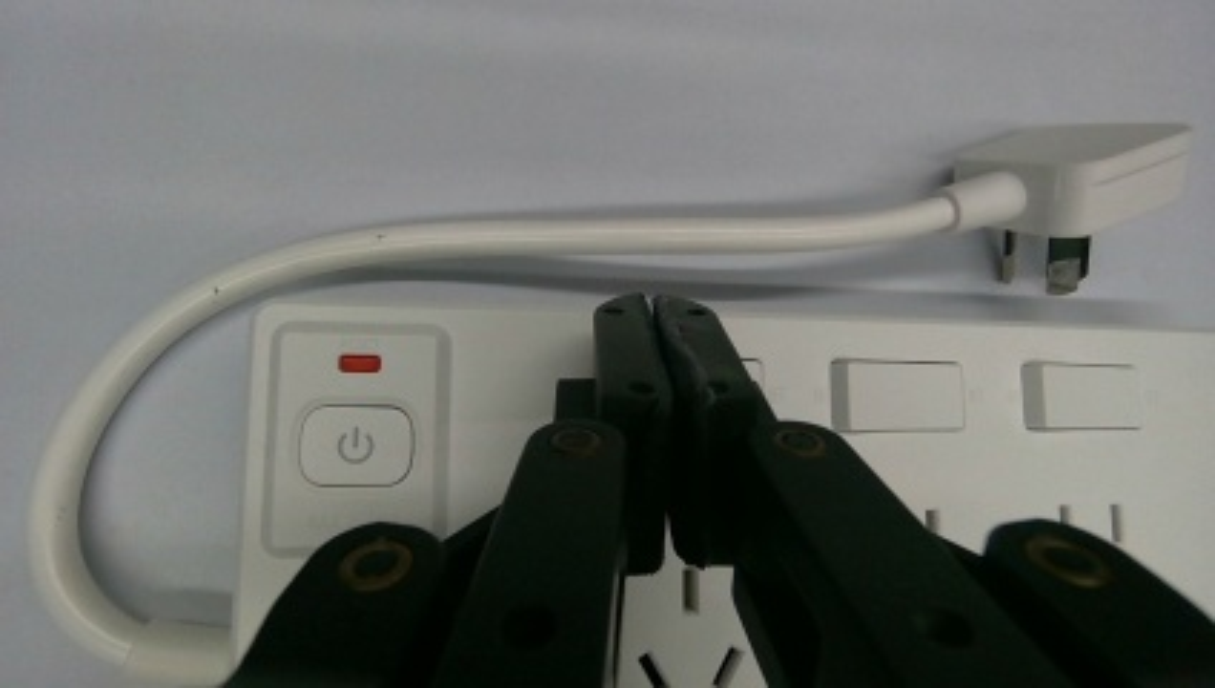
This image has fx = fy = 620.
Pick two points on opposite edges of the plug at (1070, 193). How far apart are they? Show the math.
True size ≈ 3.9 cm
Edges: (1070, 127), (1070, 290)
Apparent size = 290 - 127 = 163 px
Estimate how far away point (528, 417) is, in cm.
11.1
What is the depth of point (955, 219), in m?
0.134
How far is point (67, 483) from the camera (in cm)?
11.3
